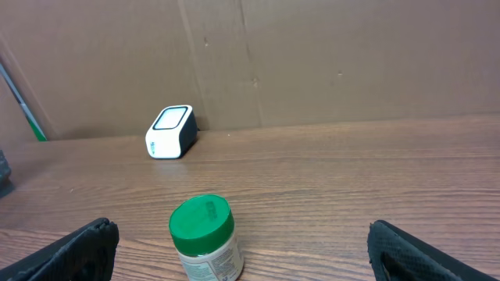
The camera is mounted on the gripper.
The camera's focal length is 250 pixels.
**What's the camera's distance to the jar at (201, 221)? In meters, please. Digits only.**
0.257

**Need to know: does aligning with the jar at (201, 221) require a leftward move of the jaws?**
Yes.

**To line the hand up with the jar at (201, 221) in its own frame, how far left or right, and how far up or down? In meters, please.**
0.047 to the left and 0.111 down

